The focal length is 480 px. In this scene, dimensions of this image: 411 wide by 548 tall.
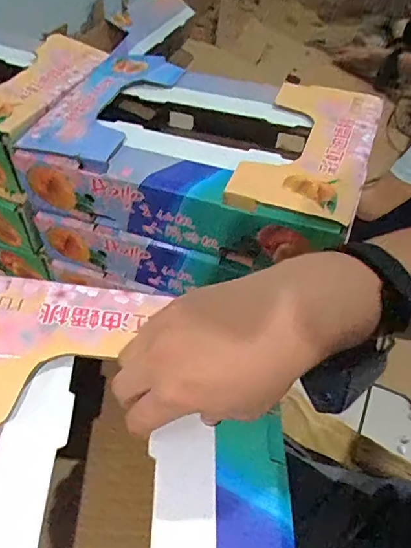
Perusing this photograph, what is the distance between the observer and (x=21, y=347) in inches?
13.09

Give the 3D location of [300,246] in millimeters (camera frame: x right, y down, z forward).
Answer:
(99, -29, 502)

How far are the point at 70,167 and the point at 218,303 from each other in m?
0.350

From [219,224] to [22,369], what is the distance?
277mm

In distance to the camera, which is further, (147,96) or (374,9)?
(374,9)

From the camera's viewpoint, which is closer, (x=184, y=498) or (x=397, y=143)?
(x=184, y=498)

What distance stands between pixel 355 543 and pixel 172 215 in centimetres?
36.4

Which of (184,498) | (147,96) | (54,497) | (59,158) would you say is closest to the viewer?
(184,498)

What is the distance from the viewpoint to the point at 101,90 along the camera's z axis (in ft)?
2.116

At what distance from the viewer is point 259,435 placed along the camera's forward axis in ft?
1.106

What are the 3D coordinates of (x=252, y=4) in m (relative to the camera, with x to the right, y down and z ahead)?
(0.134, -0.776, 1.404)

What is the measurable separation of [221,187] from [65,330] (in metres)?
0.236

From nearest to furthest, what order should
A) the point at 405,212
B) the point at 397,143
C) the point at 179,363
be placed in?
the point at 179,363 → the point at 405,212 → the point at 397,143

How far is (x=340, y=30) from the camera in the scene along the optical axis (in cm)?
141.7

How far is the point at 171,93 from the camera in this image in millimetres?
658

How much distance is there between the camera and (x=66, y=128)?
0.586 meters

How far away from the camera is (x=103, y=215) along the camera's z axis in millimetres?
593

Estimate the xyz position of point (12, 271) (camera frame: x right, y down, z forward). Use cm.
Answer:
(-31.4, -0.4, 77.6)

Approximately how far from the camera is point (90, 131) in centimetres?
57.8

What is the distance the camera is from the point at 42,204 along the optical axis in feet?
2.063

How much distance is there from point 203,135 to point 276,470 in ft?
1.817

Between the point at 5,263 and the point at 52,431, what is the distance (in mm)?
519

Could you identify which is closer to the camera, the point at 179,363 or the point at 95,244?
the point at 179,363
